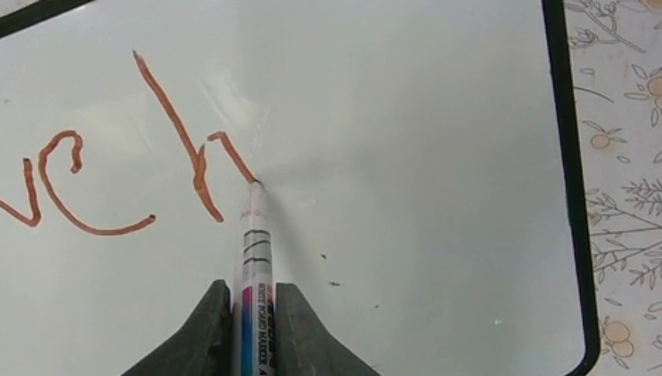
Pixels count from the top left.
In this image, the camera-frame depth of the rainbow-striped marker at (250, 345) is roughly 4.7 inches.
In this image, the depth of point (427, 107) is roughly 7.9 inches.
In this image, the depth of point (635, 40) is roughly 13.7 inches.
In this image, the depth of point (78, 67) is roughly 7.5 inches.
